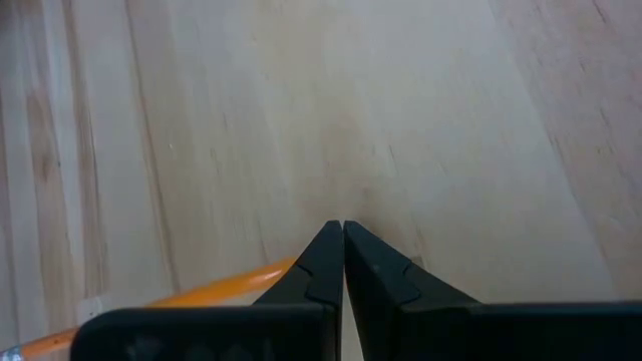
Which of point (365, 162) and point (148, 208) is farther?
point (148, 208)

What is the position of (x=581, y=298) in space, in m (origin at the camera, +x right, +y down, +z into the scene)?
(0.071, 0.032, 0.088)

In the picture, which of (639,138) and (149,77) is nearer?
(639,138)

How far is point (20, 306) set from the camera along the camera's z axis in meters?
0.246

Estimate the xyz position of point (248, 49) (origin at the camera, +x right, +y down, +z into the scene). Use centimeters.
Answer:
(-3.2, -5.9, 14.9)

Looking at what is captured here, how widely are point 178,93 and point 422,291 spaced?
0.518 feet

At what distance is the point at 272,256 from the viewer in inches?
5.31

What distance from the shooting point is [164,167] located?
0.569 feet

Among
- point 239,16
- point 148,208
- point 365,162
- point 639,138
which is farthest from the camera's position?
point 148,208

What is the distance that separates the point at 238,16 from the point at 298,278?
134 mm

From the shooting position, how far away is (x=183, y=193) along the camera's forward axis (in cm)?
16.5

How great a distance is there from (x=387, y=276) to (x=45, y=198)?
0.270 m

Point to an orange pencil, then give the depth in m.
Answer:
(202, 291), 0.147 m

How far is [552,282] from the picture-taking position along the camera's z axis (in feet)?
0.300

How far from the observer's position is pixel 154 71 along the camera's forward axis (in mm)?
181

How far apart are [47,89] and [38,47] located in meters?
0.040

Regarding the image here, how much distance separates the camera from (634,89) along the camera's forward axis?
85 millimetres

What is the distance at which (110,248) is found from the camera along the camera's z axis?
19.4 centimetres
